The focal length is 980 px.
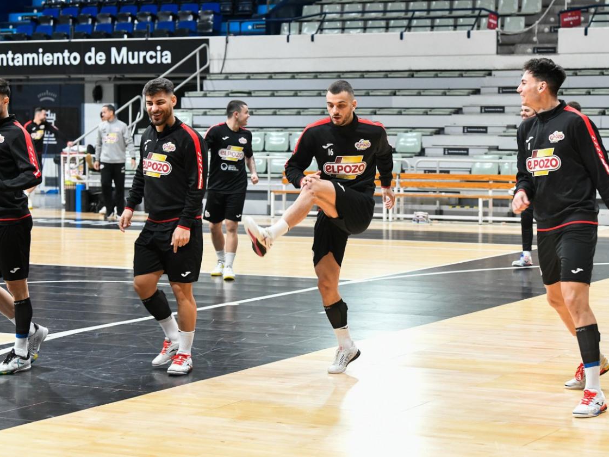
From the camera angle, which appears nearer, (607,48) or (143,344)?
(143,344)

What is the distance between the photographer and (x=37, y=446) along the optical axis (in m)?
4.34

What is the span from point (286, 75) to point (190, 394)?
19613 millimetres

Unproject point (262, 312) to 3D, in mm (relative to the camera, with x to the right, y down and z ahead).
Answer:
(-363, 719, 8446)

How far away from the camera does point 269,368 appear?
6.09 metres

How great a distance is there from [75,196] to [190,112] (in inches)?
142

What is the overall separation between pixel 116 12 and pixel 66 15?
142cm

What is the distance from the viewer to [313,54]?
24234 mm

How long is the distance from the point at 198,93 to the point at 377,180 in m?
7.25

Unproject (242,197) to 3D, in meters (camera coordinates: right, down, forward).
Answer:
(-0.68, -0.35, 10.87)

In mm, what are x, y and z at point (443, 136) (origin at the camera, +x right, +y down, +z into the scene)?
(3022, -1985, 21243)

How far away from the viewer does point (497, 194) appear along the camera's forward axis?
18445 millimetres

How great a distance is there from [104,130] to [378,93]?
7.35m

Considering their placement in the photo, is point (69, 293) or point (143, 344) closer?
point (143, 344)

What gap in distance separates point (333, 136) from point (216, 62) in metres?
19.6

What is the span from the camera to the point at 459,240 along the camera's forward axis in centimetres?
1539

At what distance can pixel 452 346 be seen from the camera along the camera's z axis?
6.83m

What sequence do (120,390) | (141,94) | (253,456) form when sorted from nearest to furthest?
1. (253,456)
2. (120,390)
3. (141,94)

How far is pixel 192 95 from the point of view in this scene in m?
24.4

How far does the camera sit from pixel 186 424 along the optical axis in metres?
4.74

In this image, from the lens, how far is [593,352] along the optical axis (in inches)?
198

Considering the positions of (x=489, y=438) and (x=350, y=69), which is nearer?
(x=489, y=438)

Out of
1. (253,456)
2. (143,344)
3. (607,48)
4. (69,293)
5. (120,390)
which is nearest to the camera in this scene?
(253,456)
